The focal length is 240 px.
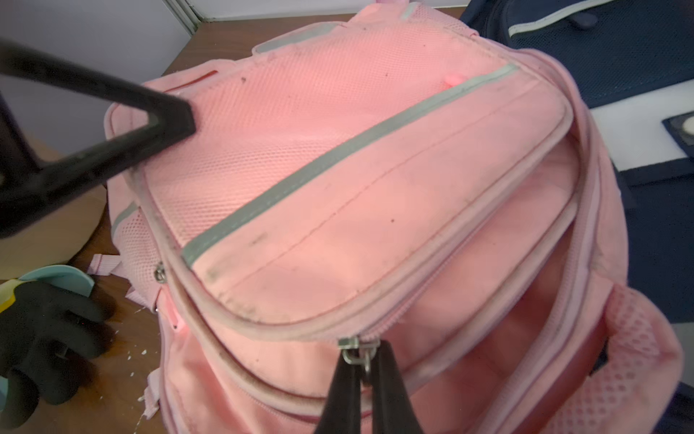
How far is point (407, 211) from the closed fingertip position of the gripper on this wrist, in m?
0.058

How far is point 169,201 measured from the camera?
107 millimetres

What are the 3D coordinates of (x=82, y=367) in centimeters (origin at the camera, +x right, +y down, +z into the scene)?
(-32.3, 17.2, 29.8)

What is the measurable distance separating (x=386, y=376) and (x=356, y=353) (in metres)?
0.013

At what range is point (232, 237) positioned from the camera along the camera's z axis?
10.1 cm

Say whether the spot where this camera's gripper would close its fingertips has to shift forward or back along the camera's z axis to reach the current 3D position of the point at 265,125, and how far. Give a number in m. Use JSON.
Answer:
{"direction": "forward", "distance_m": 0.035}

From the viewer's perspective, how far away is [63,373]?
0.899 ft

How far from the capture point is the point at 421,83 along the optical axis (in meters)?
0.163

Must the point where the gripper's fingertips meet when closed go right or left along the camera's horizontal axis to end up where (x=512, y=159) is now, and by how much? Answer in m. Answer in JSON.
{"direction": "right", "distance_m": 0.080}

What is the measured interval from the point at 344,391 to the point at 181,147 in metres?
0.125

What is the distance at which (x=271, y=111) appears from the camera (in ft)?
0.440

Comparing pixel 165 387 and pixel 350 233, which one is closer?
pixel 350 233

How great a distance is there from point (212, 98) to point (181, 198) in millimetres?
57

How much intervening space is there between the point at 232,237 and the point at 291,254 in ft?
0.087

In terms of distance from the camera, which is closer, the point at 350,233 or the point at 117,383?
the point at 350,233

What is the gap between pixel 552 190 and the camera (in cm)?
13.6

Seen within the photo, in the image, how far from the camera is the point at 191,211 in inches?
4.18

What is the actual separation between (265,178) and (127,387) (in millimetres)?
323

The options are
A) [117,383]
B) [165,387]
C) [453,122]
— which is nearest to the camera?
[453,122]

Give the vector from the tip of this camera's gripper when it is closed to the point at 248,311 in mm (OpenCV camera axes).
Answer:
(-39, -15, 3)

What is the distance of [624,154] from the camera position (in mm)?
182

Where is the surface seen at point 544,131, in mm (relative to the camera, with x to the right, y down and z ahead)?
(110, -44, 134)

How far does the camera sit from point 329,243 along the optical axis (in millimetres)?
96

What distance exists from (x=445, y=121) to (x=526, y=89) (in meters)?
0.074

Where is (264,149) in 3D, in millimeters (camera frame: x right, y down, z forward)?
(-40, -32, 122)

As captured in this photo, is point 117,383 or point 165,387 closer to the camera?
point 165,387

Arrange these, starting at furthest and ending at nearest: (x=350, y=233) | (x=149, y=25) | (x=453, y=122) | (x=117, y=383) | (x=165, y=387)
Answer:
(x=149, y=25) → (x=117, y=383) → (x=165, y=387) → (x=453, y=122) → (x=350, y=233)
